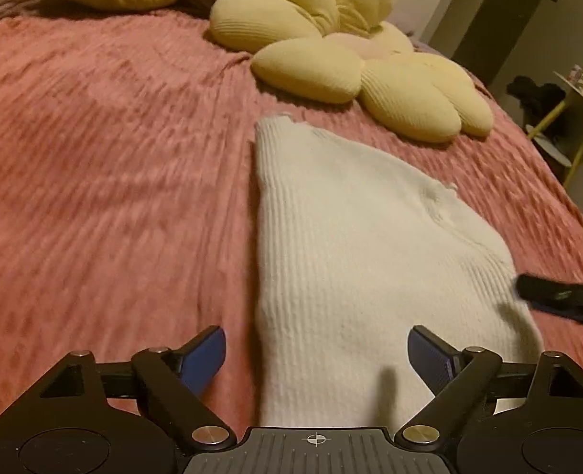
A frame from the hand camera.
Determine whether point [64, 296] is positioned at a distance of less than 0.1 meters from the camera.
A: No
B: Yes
A
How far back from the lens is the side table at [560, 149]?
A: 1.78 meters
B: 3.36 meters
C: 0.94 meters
A
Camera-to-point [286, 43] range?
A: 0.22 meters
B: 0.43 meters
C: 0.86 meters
B
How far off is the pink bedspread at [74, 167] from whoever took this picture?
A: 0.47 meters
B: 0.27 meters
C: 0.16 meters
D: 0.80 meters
B
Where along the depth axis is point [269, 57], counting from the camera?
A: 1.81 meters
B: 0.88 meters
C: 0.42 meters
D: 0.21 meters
C
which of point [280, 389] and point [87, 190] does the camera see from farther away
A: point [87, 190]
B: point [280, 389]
A
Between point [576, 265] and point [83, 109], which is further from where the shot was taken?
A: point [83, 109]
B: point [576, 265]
B
